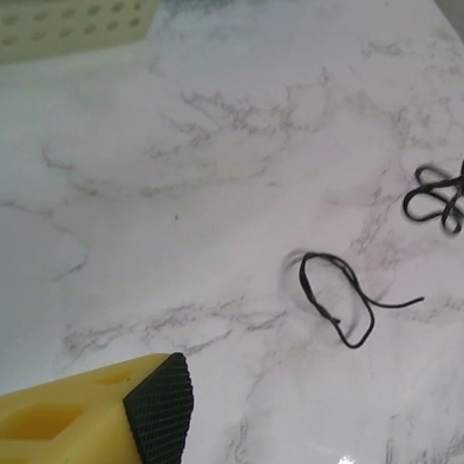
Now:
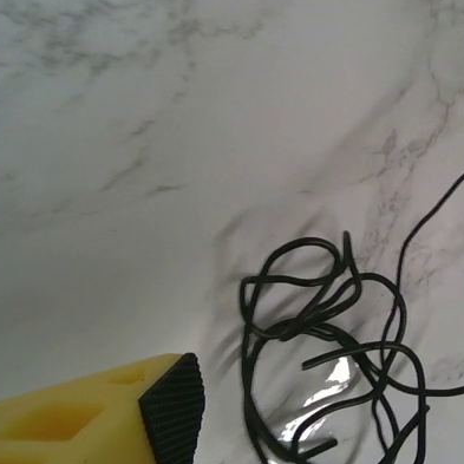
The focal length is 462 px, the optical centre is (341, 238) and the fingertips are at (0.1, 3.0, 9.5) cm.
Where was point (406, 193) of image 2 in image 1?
[385, 217]
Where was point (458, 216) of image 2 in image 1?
[413, 237]
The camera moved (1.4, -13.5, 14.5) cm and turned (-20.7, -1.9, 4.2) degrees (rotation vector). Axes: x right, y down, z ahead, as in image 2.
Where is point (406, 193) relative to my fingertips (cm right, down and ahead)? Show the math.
Match in image 1: (385, 217)
Lens distortion: small
Without the rotation = (385, 217) rotated by (20.7, 1.9, -4.2) degrees = (397, 34)
Disparity in y = 34 - 193 = -159 px
Pixels from centre = 34 - 238 = -204 px
Depth = (focal length × move down - pixels from centre × move ahead) / disparity = (462 × (-13.5) - (-204) × 14.5) / (-159) = (-6237 - (-2958)) / (-159) = -3279 / (-159) = 20.6 cm
Right of the camera = (x - centre x) × depth / focal length = (406 - 341) × 20.6 / 462 = 2.9 cm
Down from the camera = (y - centre y) × depth / focal length = (193 - 238) × 20.6 / 462 = -2.0 cm
From the fingertips = (right, down, depth) - fingertips = (2.9, -2.0, 20.6) - (0.1, 3.0, 9.5) = (2.8, -5.0, 11.1) cm
Is that point where the fingertips would close? no
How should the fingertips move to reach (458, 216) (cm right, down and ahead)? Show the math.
Match in image 1: (413, 237)
Lens distortion: small
Without the rotation = (413, 237) rotated by (20.7, 1.9, -4.2) degrees = (428, 55)
Disparity in y = 55 - 216 = -161 px
Pixels from centre = 55 - 238 = -183 px
Depth = (focal length × move down - pixels from centre × move ahead) / disparity = (462 × (-13.5) - (-183) × 14.5) / (-161) = (-6237 - (-2653.5)) / (-161) = -3583.5 / (-161) = 22.3 cm
Right of the camera = (x - centre x) × depth / focal length = (458 - 341) × 22.3 / 462 = 5.6 cm
Down from the camera = (y - centre y) × depth / focal length = (216 - 238) × 22.3 / 462 = -1.1 cm
From the fingertips = (right, down, depth) - fingertips = (5.6, -1.1, 22.3) - (0.1, 3.0, 9.5) = (5.5, -4.1, 12.8) cm
Is that point where the fingertips would close? no
